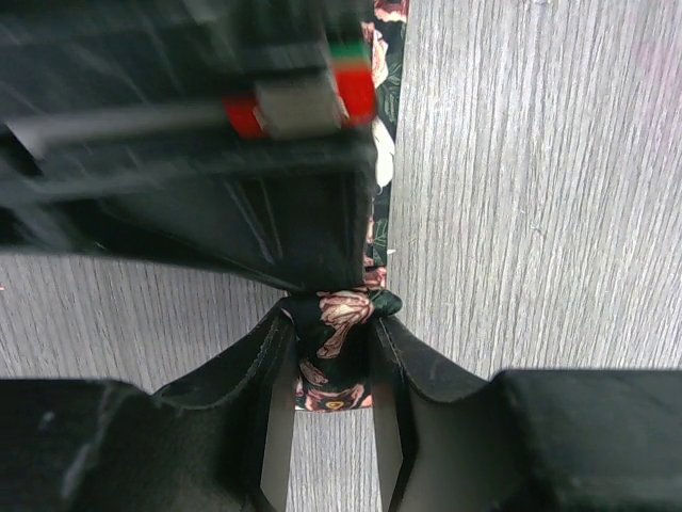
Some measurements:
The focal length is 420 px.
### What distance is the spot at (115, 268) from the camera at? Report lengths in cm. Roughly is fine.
In camera coordinates, the spot at (115, 268) has a depth of 14 cm.

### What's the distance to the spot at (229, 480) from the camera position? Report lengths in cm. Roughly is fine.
The distance between the lens and the spot at (229, 480) is 6 cm.

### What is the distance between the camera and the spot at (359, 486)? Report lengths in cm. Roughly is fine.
Measured from the camera, the spot at (359, 486) is 19 cm away.

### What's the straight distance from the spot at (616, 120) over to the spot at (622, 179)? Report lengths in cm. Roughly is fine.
From the spot at (616, 120) to the spot at (622, 179) it is 2 cm.

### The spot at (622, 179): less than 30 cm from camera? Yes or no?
yes

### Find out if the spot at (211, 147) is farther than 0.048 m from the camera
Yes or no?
yes

